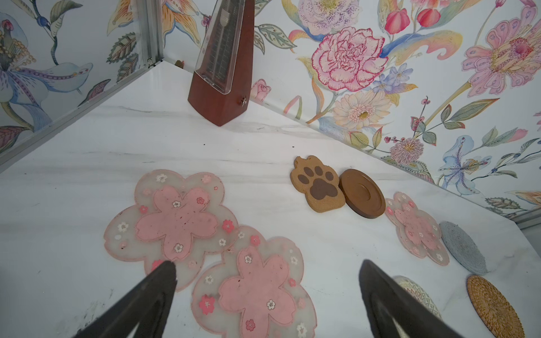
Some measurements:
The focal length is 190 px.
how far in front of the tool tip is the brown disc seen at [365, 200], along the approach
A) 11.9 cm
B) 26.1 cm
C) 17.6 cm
B)
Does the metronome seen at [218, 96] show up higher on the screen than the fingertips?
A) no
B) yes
B)
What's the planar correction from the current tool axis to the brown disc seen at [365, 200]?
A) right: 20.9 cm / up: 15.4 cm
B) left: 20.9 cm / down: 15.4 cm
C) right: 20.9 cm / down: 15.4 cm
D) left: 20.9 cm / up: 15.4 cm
C)
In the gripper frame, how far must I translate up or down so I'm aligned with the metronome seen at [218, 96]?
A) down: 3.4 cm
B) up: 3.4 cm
B)
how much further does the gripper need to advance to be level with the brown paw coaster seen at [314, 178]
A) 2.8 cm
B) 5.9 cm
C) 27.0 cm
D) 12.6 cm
C)
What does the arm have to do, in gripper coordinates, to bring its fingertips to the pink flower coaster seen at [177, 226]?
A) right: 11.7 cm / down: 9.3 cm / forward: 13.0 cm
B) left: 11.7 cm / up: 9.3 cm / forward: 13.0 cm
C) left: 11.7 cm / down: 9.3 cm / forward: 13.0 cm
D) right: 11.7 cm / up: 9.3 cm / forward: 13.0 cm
C)
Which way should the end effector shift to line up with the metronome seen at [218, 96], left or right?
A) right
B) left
B)
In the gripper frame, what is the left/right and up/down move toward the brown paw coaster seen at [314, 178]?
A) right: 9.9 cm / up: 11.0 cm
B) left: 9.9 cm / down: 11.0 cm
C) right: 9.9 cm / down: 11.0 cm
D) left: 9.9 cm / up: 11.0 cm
C)
